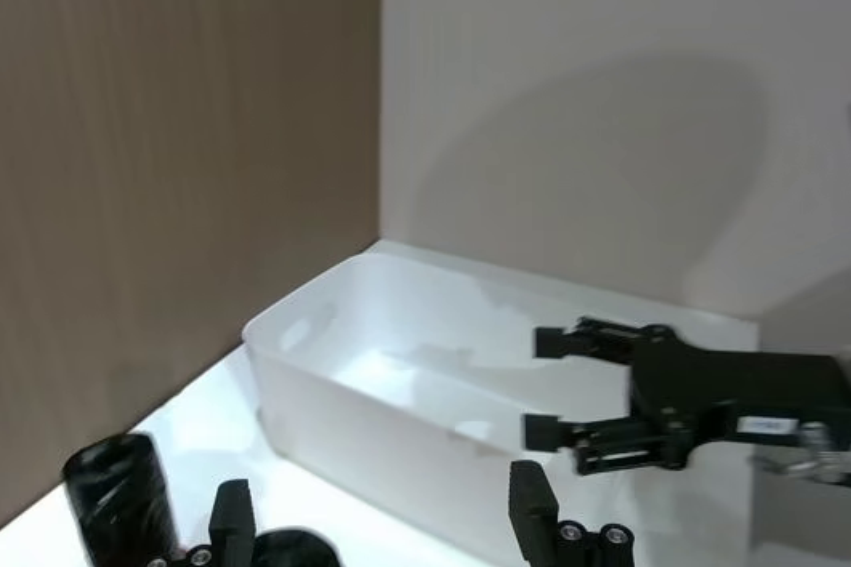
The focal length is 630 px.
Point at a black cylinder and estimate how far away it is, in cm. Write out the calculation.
Location: (112, 478)
Edges: (93, 566), (176, 539)
Span in the image = sqrt((176 - 93)**2 + (566 - 539)**2) = 87 px
True span ~ 4.6 cm
Depth = focal length * true span / span in the image = 630 * 4.6 / 87 = 33.3 cm
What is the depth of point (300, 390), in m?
0.478
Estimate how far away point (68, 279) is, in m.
0.486
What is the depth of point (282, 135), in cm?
67.8
